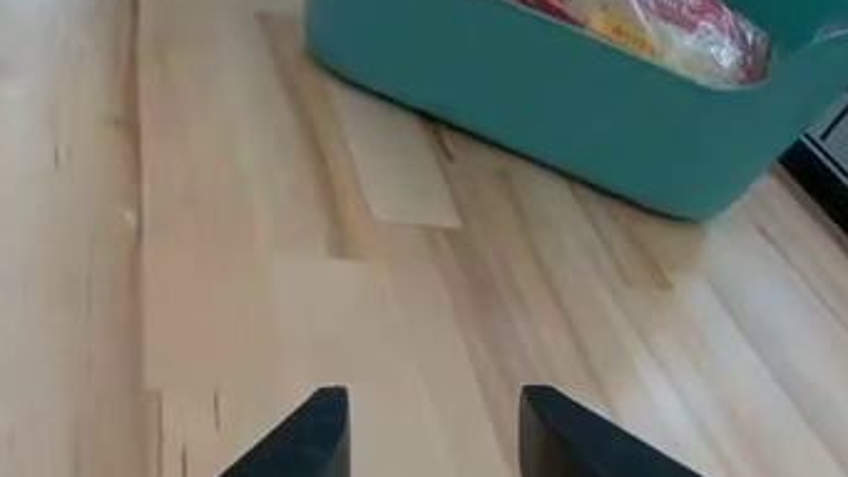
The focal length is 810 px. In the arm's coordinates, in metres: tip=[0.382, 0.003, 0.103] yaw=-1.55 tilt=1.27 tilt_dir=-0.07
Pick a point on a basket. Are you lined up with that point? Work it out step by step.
Basket: at (573, 100)
Going straight down, the gripper lands: below the picture
Offset right in the picture ≈ 0.102 m
Offset up in the picture ≈ 0.263 m
Picture right, in the arm's axes = (cos(yaw), sin(yaw)) = (cos(-1.55), sin(-1.55)) = (0.021, -1.000)
Picture up, in the arm's axes = (-sin(yaw), cos(yaw)) = (1.000, 0.021)
Move = offset right × picture right + offset up × picture up = 0.102 × (0.021, -1.000) + 0.263 × (1.000, 0.021) = (0.265, -0.096) m
Goal = tip + move = (0.382, 0.003) + (0.265, -0.096) = (0.647, -0.093) m
Distance to move = √(0.265² + (-0.096)²) = 0.282 m
Lined up (within 0.02 m)? 0.282 ≥ 0.02, so no
